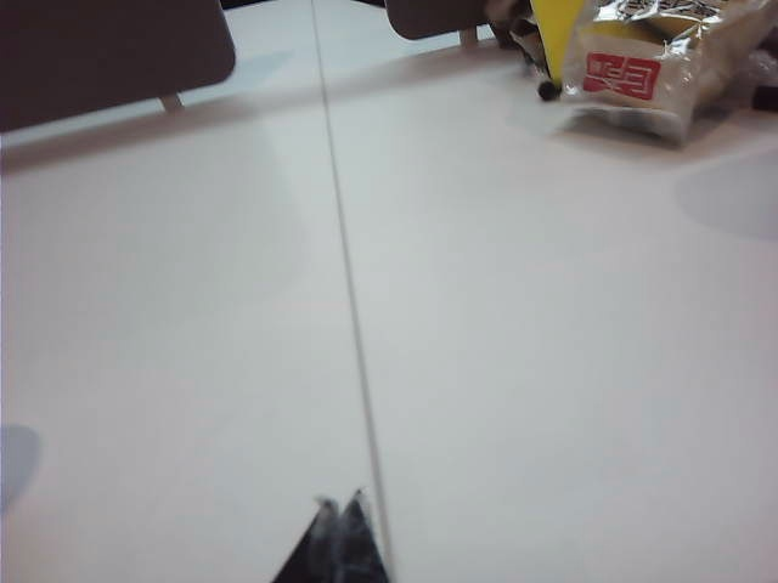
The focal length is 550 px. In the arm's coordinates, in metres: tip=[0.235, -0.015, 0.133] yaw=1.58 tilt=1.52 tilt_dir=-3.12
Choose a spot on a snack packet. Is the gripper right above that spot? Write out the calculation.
Snack packet: pixel (625, 74)
Spot straight below the gripper: below the image
Error right in the image: about 0.167 m
Error up in the image: about 0.379 m
Image right, in the arm's axes = (cos(yaw), sin(yaw)) = (cos(1.58), sin(1.58)) = (-0.009, 1.000)
Image up, in the arm's axes = (-sin(yaw), cos(yaw)) = (-1.000, -0.009)
Move = error right * image right + error up * image up = 0.167 * (-0.009, 1.000) + 0.379 * (-1.000, -0.009) = (-0.381, 0.164) m
Target = tip + move = (0.235, -0.015) + (-0.381, 0.164) = (-0.146, 0.149) m
Length of the move = sqrt((-0.381)^2 + 0.164^2) = 0.415 m
Lined up (within 0.02 m)? 0.415 >= 0.02, so no
